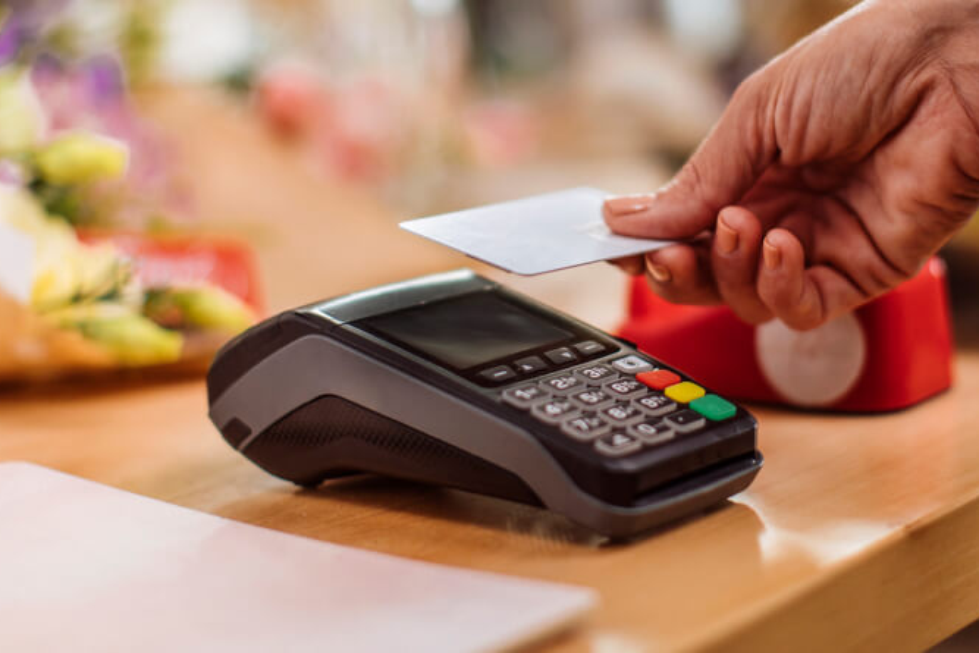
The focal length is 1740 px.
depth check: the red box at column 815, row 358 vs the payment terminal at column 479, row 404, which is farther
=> the red box
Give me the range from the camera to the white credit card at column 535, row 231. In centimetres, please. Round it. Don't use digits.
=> fifty-one centimetres
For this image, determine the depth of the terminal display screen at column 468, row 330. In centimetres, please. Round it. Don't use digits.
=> forty-nine centimetres
